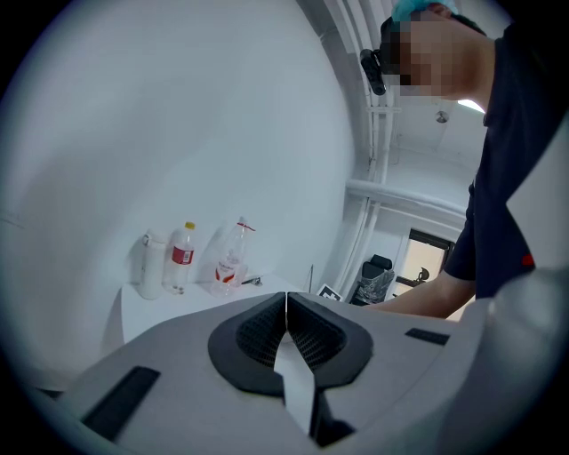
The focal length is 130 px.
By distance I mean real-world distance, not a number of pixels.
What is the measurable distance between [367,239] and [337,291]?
952mm

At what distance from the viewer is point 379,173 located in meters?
1.78

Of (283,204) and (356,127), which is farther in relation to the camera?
(356,127)

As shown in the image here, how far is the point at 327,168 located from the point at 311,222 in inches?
21.23

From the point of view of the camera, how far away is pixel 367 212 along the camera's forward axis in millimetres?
1962

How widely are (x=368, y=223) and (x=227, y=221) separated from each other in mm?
2128

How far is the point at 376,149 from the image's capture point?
1.73 meters

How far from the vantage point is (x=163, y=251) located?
0.29 metres

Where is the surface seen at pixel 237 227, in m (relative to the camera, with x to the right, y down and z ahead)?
(-0.171, 0.004, 0.467)

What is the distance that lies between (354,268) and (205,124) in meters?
2.28

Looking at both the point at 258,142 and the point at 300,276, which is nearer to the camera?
the point at 258,142

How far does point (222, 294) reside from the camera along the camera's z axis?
0.45 meters

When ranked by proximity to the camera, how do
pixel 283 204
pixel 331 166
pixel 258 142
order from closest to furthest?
pixel 258 142 < pixel 283 204 < pixel 331 166

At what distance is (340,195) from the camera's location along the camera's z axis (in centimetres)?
175.8

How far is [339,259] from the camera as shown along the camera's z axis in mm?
2115

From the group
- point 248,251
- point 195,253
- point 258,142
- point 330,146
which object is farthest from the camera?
point 330,146

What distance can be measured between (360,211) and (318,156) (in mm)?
1439

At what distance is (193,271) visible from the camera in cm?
44.2

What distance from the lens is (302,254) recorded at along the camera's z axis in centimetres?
123.0

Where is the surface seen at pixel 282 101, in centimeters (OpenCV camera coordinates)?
(-1.6, -63.5, 53.3)

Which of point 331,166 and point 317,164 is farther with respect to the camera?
point 331,166

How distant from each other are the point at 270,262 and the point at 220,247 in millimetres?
401

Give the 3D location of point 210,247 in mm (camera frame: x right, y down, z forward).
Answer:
(-293, 81, 481)
